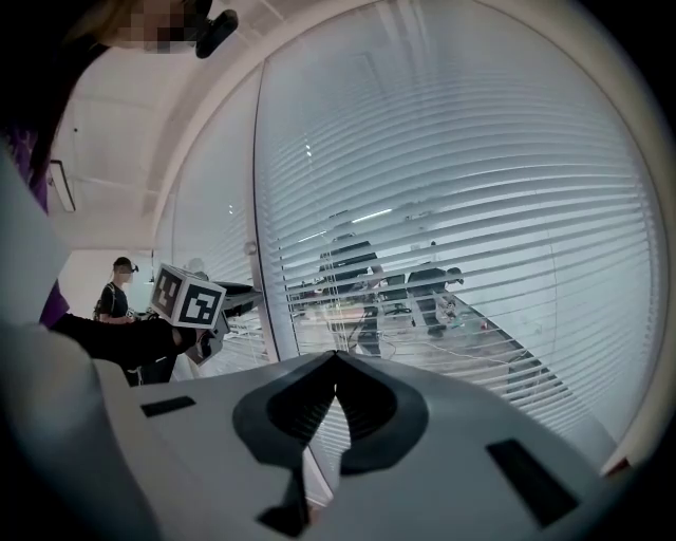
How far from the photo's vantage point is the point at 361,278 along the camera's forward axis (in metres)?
0.265

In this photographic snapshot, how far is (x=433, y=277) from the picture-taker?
0.698ft

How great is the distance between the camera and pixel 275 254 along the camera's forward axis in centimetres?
36.4

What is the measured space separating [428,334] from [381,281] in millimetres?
110

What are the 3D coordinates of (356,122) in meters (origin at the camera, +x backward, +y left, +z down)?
(-0.262, -0.038, -0.309)

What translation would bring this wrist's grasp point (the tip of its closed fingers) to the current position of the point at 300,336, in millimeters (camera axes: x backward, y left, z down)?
(-221, 76, 93)

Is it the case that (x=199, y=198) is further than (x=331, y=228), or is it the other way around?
(x=199, y=198)

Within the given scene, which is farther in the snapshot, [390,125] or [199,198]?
[199,198]

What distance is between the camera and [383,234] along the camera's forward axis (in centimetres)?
24.7

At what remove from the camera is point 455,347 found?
7.61 inches

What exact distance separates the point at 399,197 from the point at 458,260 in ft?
0.435

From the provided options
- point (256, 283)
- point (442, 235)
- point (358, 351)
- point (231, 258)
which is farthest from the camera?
point (231, 258)

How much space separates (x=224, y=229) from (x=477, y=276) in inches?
26.57

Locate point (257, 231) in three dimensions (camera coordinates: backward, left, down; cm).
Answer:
(-34.8, 19.2, -8.9)

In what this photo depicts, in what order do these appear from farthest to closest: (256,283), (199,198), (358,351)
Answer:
(199,198) → (256,283) → (358,351)

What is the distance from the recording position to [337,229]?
0.287 meters

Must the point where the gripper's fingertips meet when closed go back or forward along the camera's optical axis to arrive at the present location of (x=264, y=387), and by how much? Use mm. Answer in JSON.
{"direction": "back", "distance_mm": 53}

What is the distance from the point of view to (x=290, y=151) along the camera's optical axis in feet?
1.117

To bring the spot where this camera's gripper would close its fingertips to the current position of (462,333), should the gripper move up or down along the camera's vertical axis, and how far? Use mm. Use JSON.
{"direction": "down", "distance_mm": 41}

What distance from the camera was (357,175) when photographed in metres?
0.268

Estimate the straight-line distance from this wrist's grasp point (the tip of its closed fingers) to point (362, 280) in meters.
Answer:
0.168

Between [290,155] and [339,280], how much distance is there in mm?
332

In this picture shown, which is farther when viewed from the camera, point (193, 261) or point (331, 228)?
point (193, 261)

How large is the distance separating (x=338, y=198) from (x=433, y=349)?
30.6 centimetres

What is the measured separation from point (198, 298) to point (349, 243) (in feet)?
0.794

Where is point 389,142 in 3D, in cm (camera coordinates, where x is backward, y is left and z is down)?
(-23.7, -9.2, -23.1)

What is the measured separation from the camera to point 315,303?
0.308 metres
